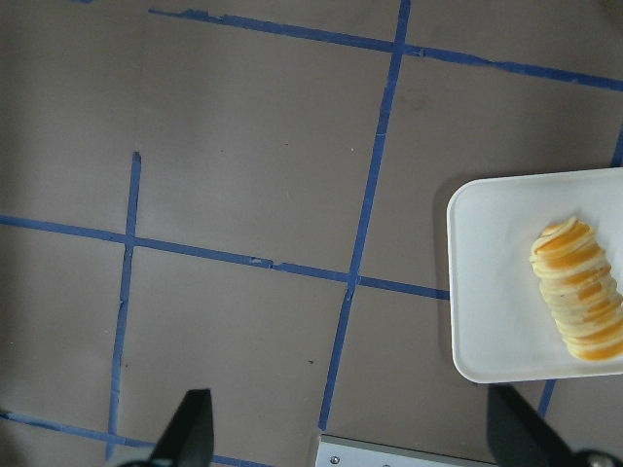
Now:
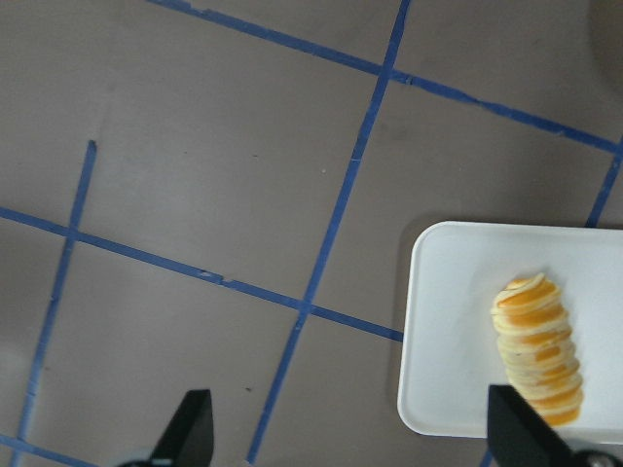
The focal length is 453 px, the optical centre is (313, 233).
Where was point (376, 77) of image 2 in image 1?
[390, 54]
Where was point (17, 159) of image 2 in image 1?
[72, 179]
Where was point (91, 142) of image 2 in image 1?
[135, 153]
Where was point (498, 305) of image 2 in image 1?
[536, 252]
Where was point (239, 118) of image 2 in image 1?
[268, 112]
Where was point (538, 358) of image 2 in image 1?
[581, 297]
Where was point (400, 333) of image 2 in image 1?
[446, 291]
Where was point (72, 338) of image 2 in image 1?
[144, 335]
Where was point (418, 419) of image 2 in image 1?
[474, 370]
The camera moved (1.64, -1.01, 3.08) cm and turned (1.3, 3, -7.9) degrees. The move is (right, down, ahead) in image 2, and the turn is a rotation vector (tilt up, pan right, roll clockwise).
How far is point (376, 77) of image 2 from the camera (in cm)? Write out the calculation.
Same point in image 1: (390, 54)
Lens distortion: small
With the camera's turn undone = (390, 54) rotated by (-1.3, -3, 7.9) degrees = (388, 78)
Shift in x = 388 − 376 = 12 px
Pixels from centre = 388 − 313 = 75 px
Depth = (focal length × move right − pixels from centre × move ahead) ÷ shift = (453 × 1.64 − 75 × 3.08) ÷ 12 = (742.92 − 231) ÷ 12 = 511.92 ÷ 12 = 42.7 cm
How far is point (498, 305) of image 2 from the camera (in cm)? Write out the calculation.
Same point in image 1: (536, 252)
Lens distortion: small
With the camera's turn undone = (536, 252) rotated by (-1.3, -3, 7.9) degrees = (502, 290)
Shift in y = 290 − 305 = -15 px
Pixels from centre = 290 − 233 = 57 px
Depth = (focal length × move down − pixels from centre × move ahead) ÷ shift = (453 × (-1.01) − 57 × 3.08) ÷ (-15) = (-457.53 − 175.56) ÷ (-15) = -633.09 ÷ (-15) = 42.2 cm
